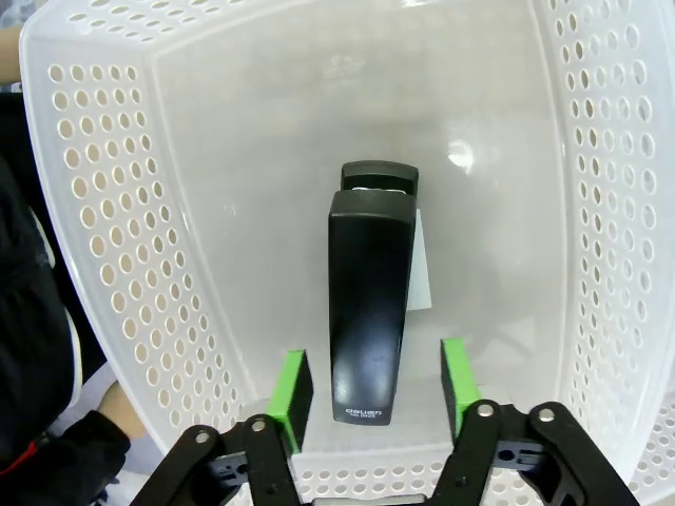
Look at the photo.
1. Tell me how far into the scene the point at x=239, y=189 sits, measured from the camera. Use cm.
The depth is 17.6 cm.
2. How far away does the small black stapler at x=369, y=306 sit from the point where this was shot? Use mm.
138 mm or so.
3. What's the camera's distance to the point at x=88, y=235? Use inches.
About 4.9 in.
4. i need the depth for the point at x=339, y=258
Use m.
About 0.130 m from the camera.
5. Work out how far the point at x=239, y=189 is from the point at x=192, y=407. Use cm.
About 10.9 cm apart.
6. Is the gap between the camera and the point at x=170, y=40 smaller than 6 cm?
No
